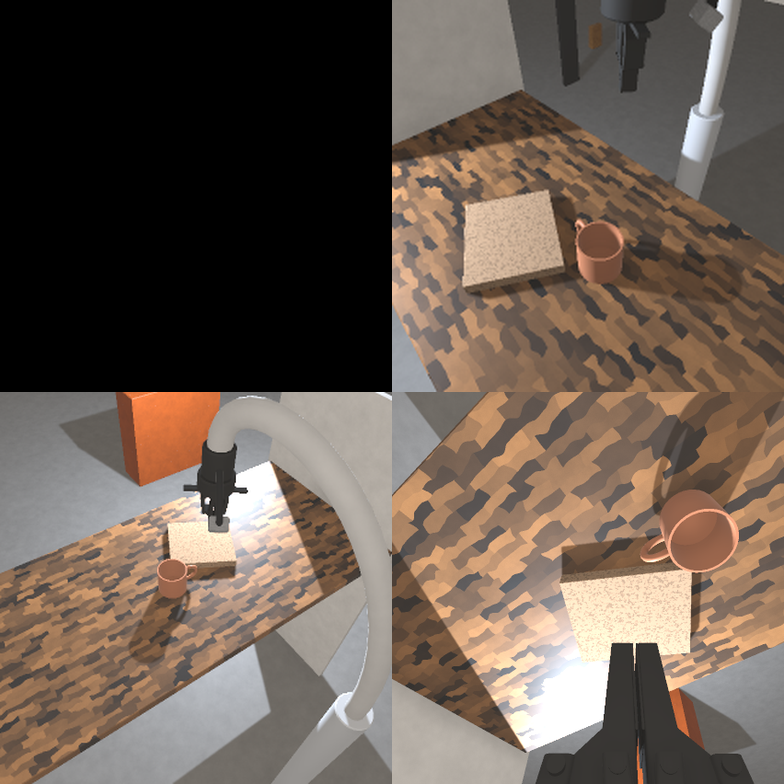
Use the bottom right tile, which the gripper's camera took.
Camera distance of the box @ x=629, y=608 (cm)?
44.8 cm
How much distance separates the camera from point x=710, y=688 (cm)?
194.1 cm
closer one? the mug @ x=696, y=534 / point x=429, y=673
The mug @ x=696, y=534
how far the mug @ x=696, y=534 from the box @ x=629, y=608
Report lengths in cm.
15.3 cm
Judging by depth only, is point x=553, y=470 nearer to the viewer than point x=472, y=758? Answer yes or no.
Yes
